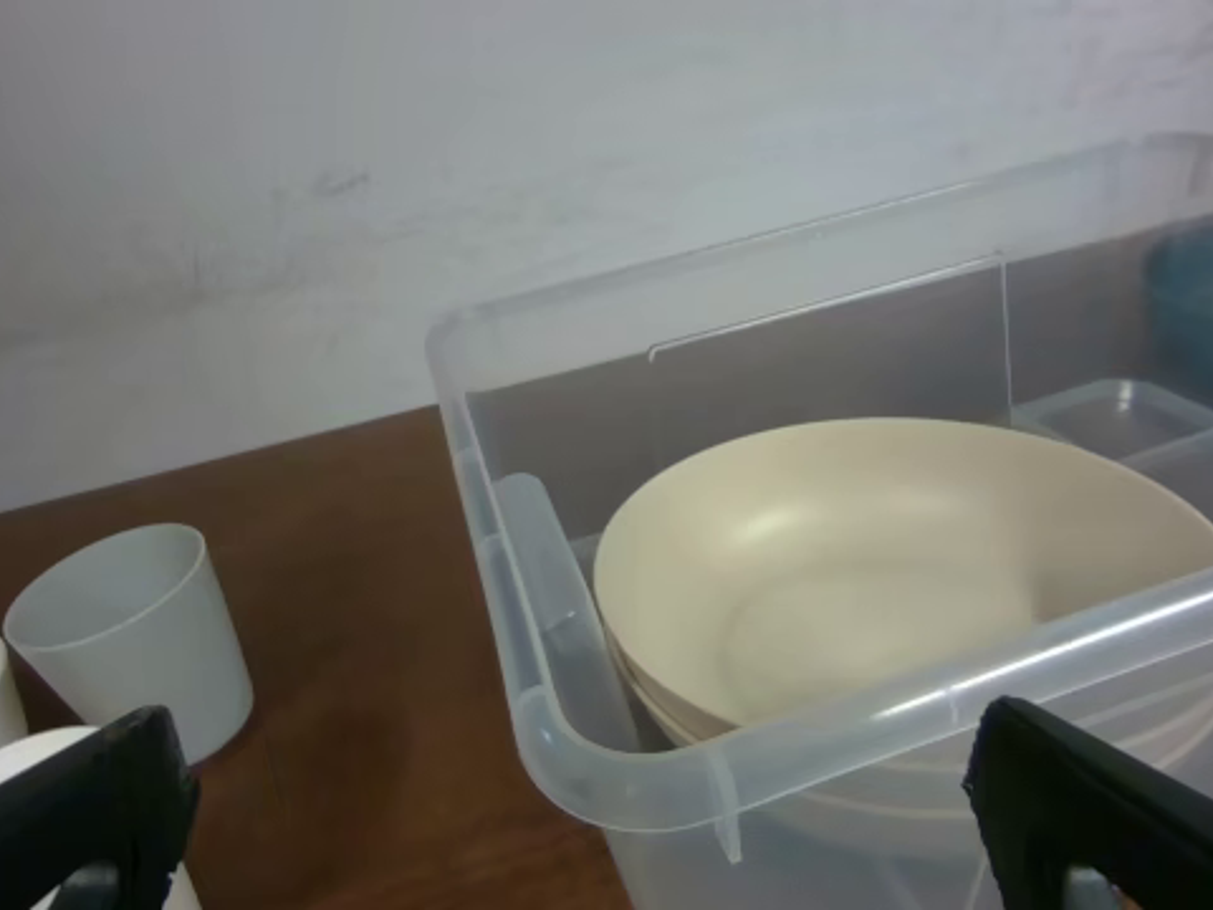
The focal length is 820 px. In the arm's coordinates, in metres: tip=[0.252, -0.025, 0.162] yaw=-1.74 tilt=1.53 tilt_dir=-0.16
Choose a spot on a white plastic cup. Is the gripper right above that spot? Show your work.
White plastic cup: at (77, 615)
Going straight down, the gripper lands: below the picture
Offset right in the picture ≈ -0.233 m
Offset up in the picture ≈ 0.196 m
Picture right, in the arm's axes = (cos(yaw), sin(yaw)) = (cos(-1.74), sin(-1.74)) = (-0.168, -0.986)
Picture up, in the arm's axes = (-sin(yaw), cos(yaw)) = (0.986, -0.168)
Move = offset right × picture right + offset up × picture up = -0.233 × (-0.168, -0.986) + 0.196 × (0.986, -0.168) = (0.232, 0.197) m
Goal = tip + move = (0.252, -0.025) + (0.232, 0.197) = (0.484, 0.172) m
Distance to move = √(0.232² + 0.197²) = 0.304 m
Lined up (within 0.02 m)? 0.304 ≥ 0.02, so no
